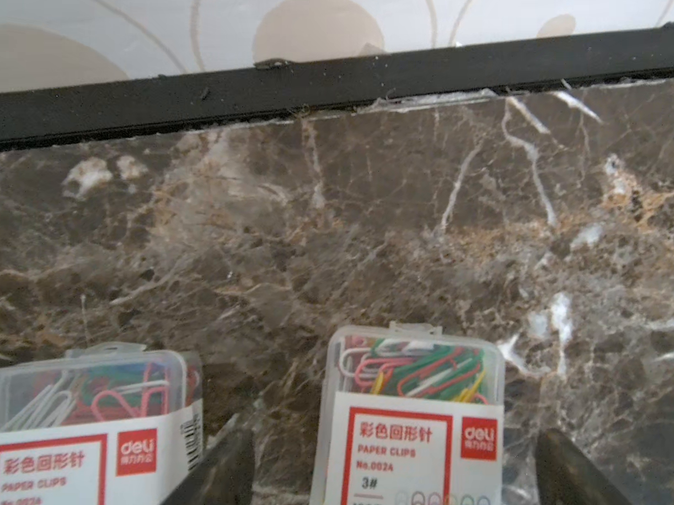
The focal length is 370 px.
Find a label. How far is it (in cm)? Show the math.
Pixel: (417, 454)
Edge pixels: (327, 468), (500, 483)
Apparent size = √((500 − 327)² + (483 − 468)²) = 174 px
Real size ≈ 4.6 cm
Distance from the camera = focal length × real size ÷ apparent size = 370 × 4.6 ÷ 174 = 9.8 cm
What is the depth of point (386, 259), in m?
0.134
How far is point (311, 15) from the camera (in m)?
0.148
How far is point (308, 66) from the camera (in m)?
0.165
